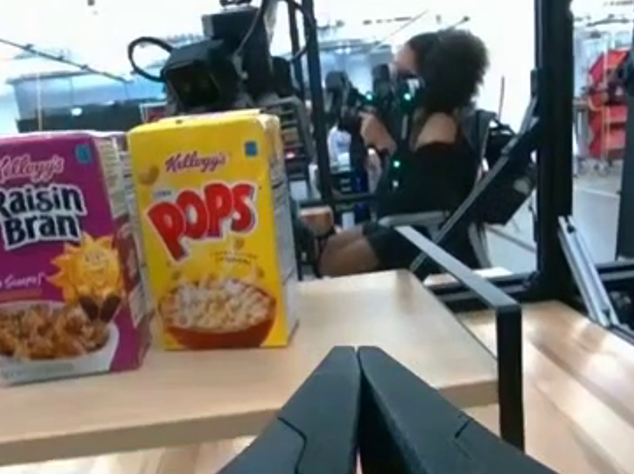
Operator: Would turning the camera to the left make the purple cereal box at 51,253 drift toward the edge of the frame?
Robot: no
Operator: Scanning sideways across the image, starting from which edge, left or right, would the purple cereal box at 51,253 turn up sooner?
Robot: left
